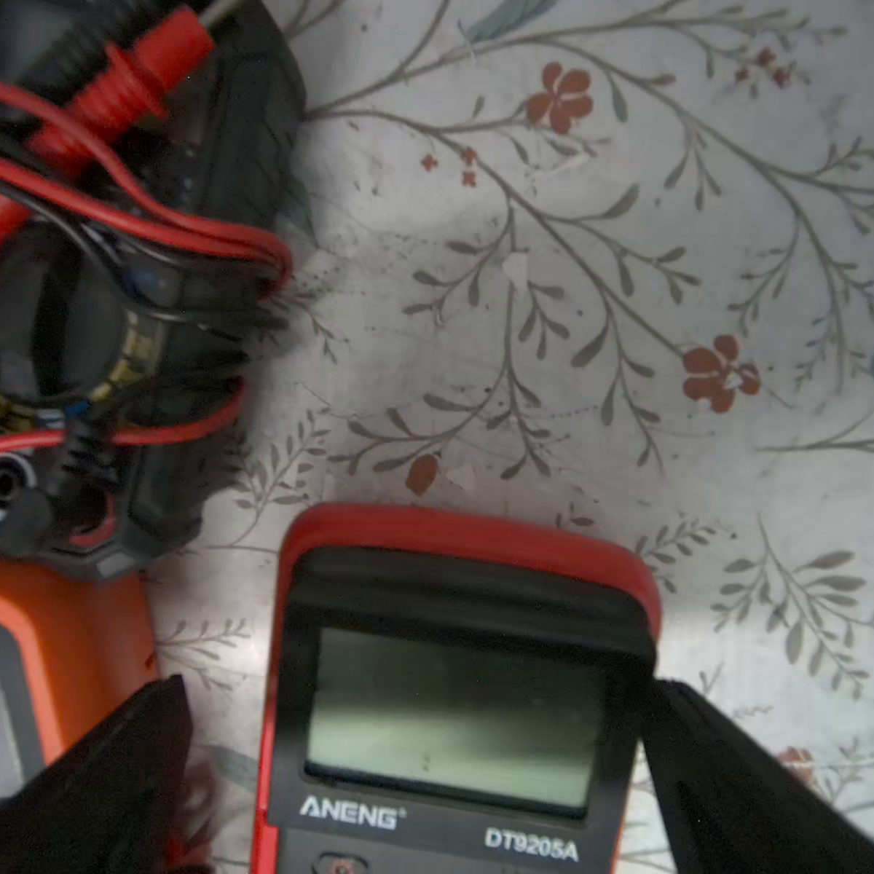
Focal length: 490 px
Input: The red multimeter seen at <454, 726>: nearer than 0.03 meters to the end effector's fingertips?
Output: Yes.
